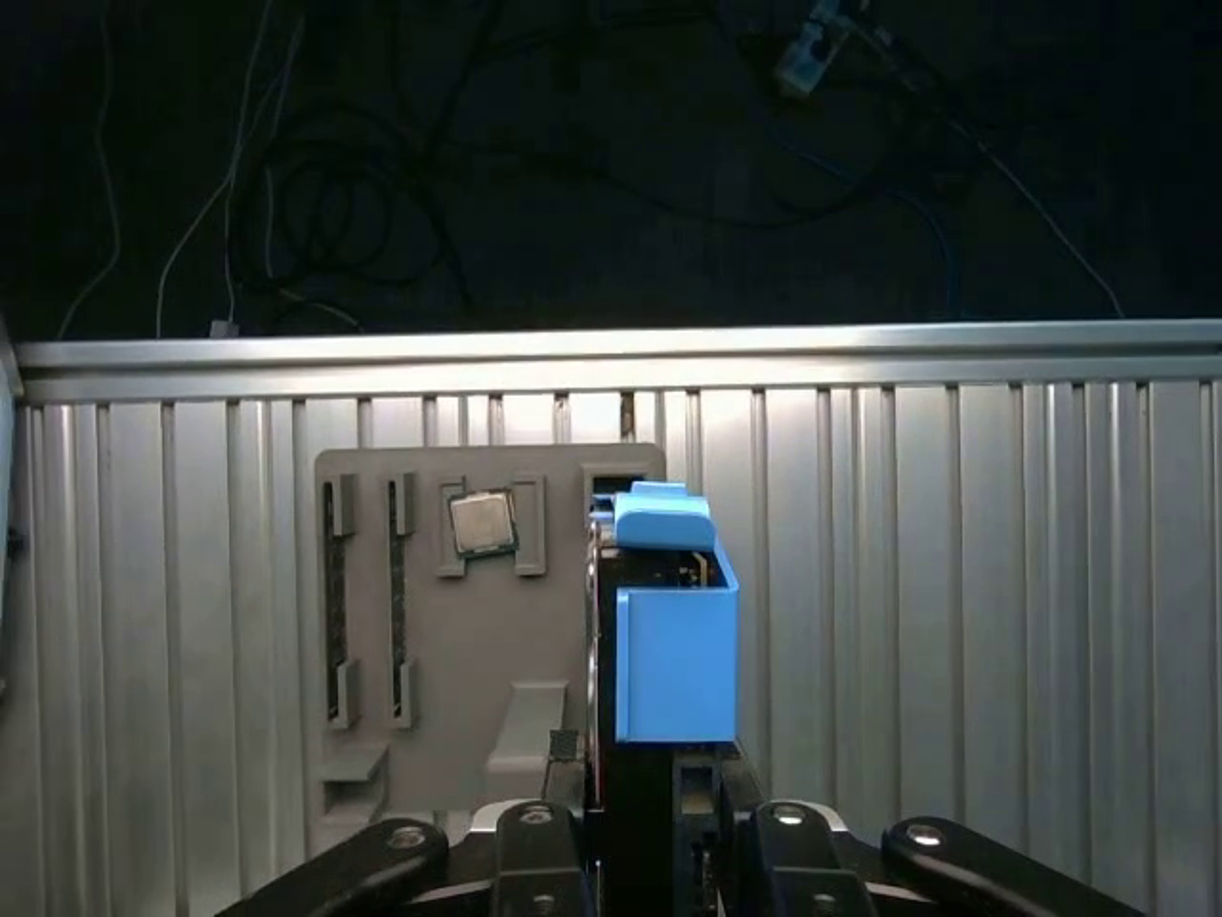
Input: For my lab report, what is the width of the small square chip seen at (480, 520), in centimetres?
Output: Roughly 3.5 cm.
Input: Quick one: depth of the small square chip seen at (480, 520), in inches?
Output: Roughly 17.2 in.
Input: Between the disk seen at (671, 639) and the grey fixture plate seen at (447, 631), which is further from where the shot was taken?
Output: The grey fixture plate.
